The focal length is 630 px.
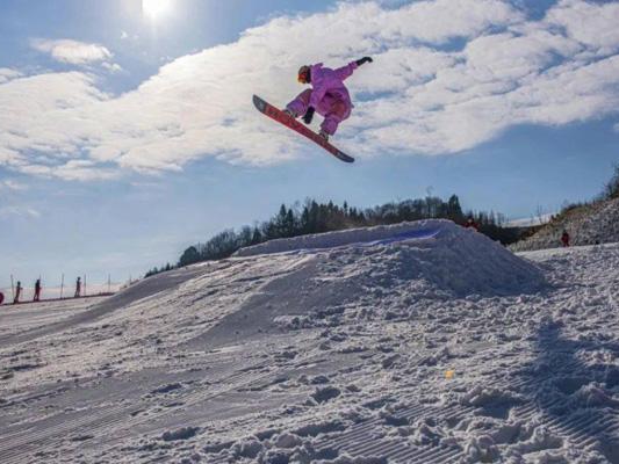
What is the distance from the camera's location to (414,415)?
488cm

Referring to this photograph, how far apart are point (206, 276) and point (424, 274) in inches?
194

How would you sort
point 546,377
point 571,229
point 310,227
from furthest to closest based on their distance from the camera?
point 310,227
point 571,229
point 546,377

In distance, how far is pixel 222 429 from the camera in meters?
5.12

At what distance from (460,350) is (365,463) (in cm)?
278

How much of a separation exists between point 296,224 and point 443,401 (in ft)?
245

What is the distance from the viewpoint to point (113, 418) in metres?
5.81

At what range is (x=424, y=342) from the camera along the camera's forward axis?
7356mm

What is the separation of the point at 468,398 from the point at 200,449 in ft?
6.91

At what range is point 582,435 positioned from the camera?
4.29 meters

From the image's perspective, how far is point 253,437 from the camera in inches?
187

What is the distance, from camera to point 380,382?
590cm

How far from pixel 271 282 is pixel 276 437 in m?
6.92

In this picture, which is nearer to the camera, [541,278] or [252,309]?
[252,309]

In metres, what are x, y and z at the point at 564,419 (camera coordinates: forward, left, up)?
(4.56, -1.83, -1.34)

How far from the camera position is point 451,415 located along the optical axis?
4.77m

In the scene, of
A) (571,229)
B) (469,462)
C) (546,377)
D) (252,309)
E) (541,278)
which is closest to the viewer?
(469,462)

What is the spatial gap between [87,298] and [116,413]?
2300 cm

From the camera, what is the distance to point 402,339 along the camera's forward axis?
7.68 meters

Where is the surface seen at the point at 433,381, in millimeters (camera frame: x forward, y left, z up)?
(5709, -1117, -1342)

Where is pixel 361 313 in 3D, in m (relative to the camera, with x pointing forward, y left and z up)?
(9.60, -0.79, -1.24)
